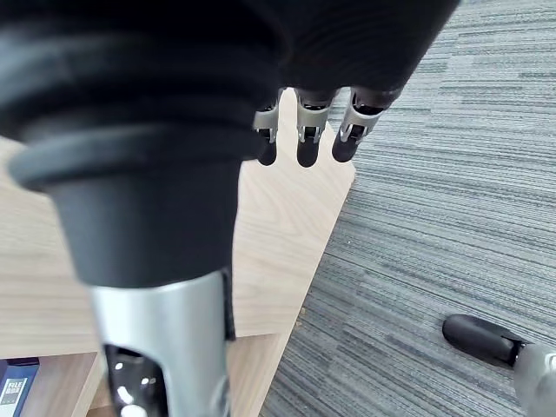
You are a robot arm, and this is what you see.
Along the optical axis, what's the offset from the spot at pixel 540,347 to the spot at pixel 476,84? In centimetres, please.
~19.5 cm

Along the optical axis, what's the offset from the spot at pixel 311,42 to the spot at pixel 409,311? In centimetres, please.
~48.3 cm

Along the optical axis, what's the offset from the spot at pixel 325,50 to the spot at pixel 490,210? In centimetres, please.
~45.6 cm

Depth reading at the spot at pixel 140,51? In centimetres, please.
~4.0 cm

